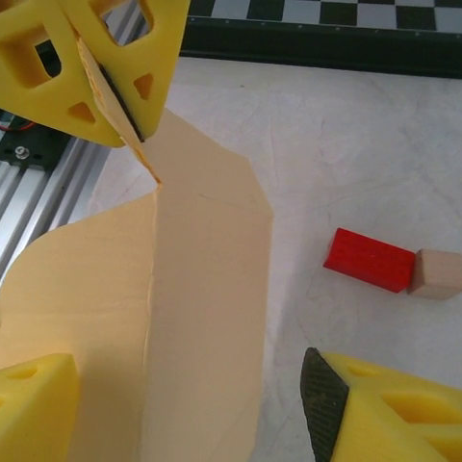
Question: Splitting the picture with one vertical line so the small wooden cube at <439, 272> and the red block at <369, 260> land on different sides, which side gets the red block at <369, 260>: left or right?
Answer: left

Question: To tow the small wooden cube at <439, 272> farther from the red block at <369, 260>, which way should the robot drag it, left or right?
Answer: right

